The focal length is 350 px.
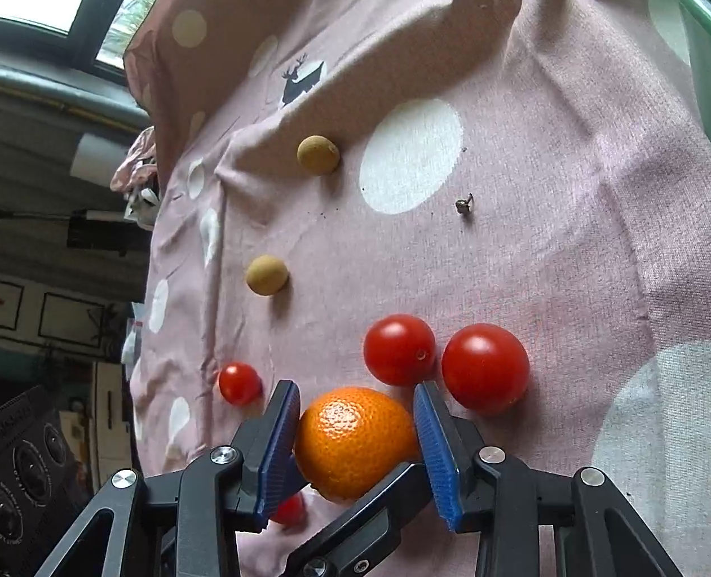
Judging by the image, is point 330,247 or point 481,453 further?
point 330,247

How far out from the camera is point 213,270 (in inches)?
9.47

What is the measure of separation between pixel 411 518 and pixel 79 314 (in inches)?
97.62

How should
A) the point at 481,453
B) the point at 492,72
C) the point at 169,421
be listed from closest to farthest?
the point at 481,453 < the point at 492,72 < the point at 169,421

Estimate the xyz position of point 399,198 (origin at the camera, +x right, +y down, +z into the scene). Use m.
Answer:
(0.022, -0.045, 0.169)

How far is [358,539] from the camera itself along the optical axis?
0.078 metres

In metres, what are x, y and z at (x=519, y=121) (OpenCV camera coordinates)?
(0.070, -0.072, 0.125)

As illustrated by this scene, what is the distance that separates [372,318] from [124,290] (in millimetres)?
2266

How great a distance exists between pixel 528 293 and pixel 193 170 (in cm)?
41.9

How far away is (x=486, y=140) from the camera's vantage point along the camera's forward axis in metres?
0.138

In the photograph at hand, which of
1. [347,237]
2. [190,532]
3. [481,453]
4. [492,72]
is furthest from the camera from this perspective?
[347,237]

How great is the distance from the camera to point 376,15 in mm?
221

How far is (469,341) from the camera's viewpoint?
0.338 feet

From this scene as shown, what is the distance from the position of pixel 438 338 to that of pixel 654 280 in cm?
8.5

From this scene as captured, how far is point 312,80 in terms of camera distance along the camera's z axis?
0.874 ft

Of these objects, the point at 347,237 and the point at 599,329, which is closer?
the point at 599,329

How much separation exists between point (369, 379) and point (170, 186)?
486mm

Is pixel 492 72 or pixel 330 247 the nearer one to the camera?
pixel 492 72

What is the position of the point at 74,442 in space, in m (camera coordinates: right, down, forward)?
(-1.668, 0.885, 1.396)

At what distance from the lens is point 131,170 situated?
600mm

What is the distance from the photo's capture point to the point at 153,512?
0.059 metres

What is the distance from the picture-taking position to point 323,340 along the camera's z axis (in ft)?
0.600
